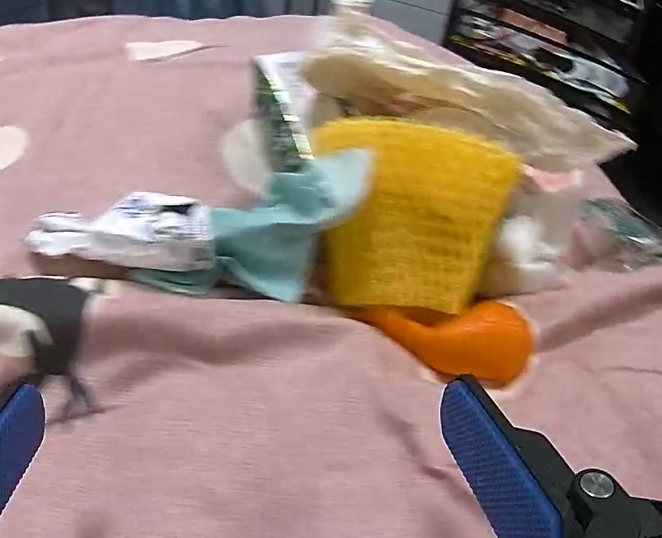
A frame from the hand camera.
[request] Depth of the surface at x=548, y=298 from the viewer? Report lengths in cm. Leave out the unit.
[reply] 23.1
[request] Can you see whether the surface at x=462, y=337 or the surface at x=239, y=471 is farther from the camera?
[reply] surface at x=462, y=337
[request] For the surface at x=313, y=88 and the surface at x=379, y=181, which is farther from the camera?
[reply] surface at x=313, y=88
